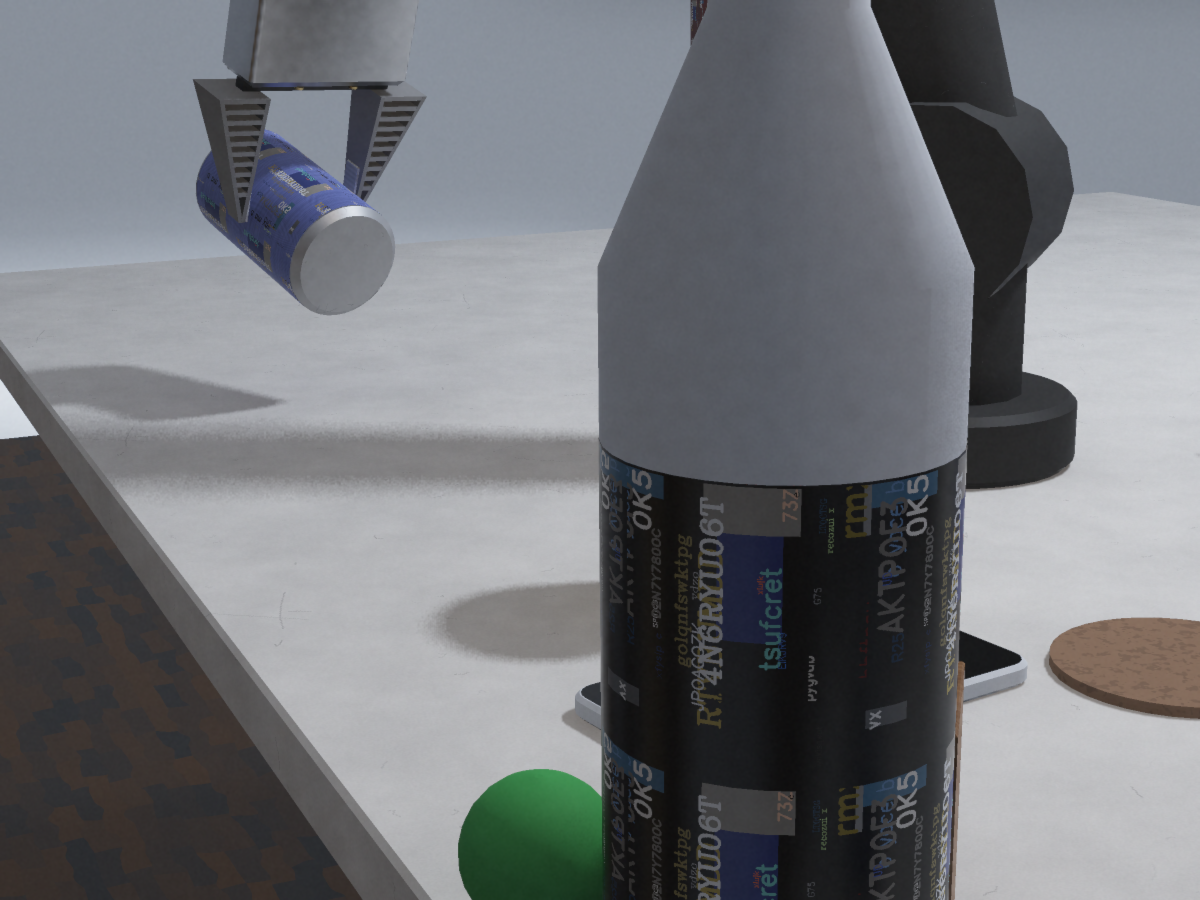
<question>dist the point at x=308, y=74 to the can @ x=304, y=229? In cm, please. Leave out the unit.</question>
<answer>8.3</answer>
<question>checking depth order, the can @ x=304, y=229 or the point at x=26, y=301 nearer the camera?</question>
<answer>can @ x=304, y=229</answer>
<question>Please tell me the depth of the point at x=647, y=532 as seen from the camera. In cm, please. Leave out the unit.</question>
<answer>37.2</answer>
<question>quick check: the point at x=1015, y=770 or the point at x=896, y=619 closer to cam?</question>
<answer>point at x=896, y=619</answer>
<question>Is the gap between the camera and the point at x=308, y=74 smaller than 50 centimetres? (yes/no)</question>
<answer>No</answer>
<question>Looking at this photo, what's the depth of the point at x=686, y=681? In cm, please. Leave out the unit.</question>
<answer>37.3</answer>
